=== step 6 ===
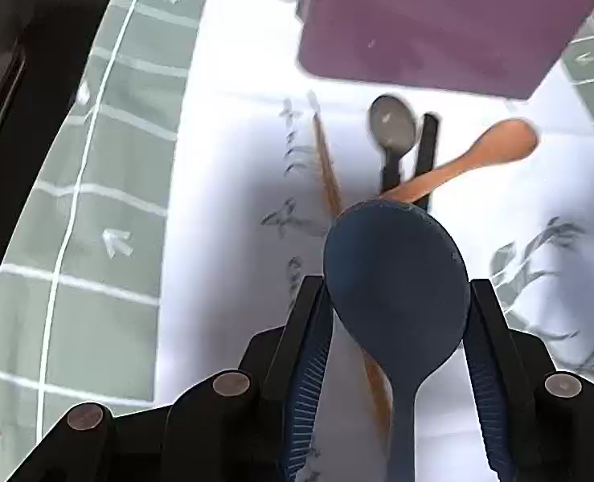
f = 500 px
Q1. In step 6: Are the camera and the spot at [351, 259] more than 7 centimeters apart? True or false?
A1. True

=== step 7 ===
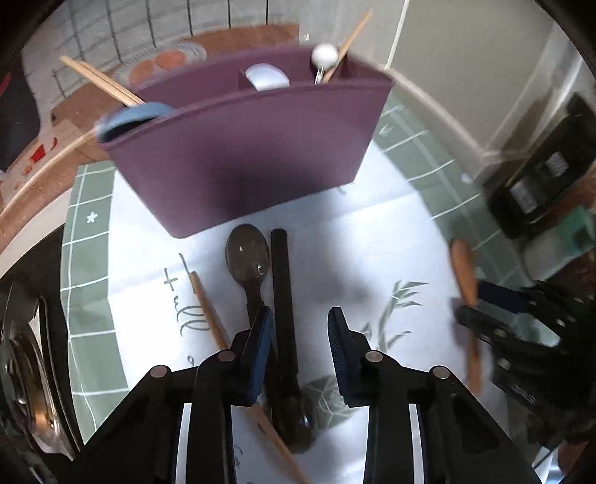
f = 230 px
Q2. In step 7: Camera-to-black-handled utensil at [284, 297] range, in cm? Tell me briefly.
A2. Estimated at 15.5 centimeters.

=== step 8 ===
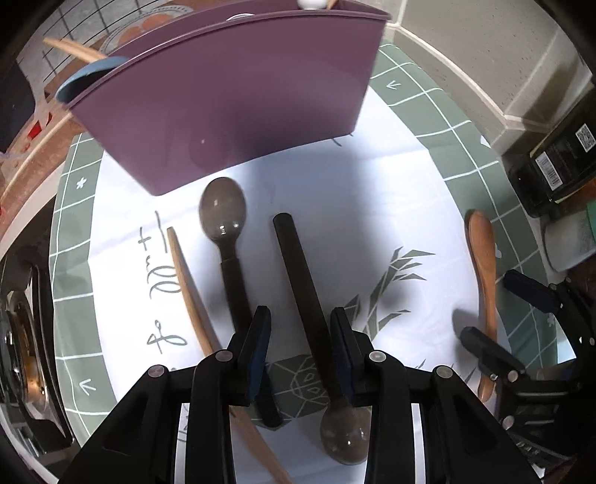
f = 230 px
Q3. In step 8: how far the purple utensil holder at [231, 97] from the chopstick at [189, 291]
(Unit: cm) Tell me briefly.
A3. About 11.6 centimeters.

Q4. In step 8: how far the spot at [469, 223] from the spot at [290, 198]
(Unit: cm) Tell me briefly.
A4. About 13.9 centimeters, straight-line.

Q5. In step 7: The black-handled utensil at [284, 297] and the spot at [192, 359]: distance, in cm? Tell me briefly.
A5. Best guess: 8.0 centimeters.

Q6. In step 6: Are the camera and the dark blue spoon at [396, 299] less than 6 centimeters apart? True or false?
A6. False

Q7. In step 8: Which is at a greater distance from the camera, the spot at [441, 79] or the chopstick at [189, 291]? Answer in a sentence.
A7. The spot at [441, 79] is deeper.

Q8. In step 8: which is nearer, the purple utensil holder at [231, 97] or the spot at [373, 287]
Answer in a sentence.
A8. The purple utensil holder at [231, 97] is in front.

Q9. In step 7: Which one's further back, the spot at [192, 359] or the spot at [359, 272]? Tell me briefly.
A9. Farther: the spot at [359, 272]

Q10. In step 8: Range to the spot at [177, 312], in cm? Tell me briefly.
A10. Estimated at 12.6 centimeters.

